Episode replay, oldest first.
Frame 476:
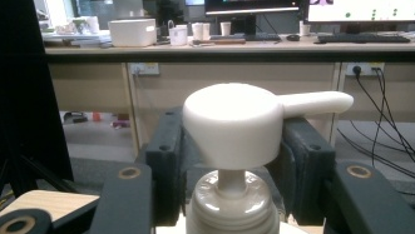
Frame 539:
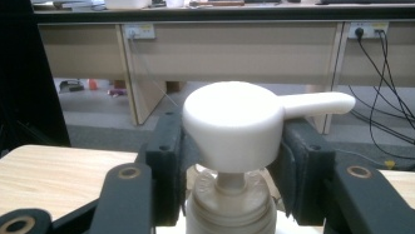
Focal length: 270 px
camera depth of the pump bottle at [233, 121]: 7.9 centimetres
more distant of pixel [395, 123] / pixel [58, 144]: pixel [395, 123]
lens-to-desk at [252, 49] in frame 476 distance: 106.2 centimetres
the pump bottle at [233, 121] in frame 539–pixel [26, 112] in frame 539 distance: 150.8 centimetres
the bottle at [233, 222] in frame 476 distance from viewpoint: 8.8 centimetres
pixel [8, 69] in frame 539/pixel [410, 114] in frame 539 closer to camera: pixel [8, 69] in frame 539
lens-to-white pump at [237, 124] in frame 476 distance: 7.9 centimetres
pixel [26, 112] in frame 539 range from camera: 129.8 centimetres
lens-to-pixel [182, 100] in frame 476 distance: 165.1 centimetres
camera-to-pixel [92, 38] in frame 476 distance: 167.3 centimetres
